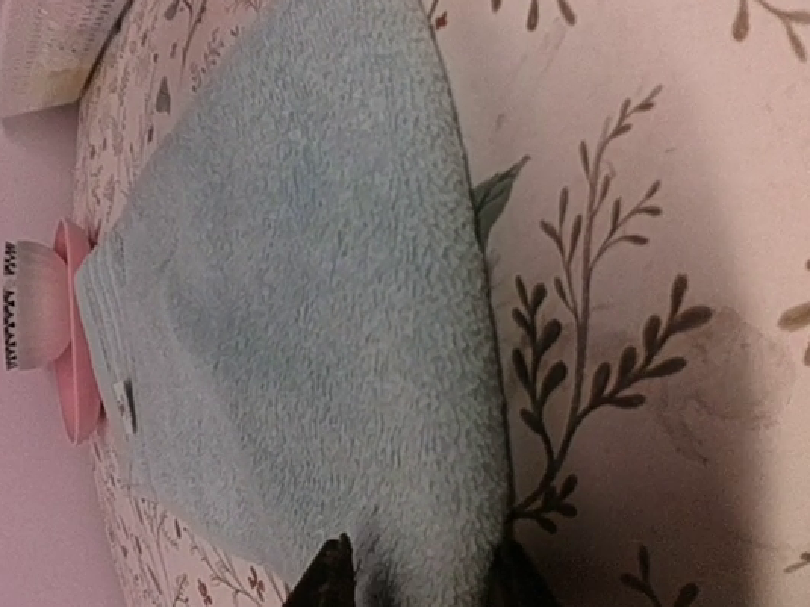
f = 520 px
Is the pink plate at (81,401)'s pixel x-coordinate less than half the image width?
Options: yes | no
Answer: yes
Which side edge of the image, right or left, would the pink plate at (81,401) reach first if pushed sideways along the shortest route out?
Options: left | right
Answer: left
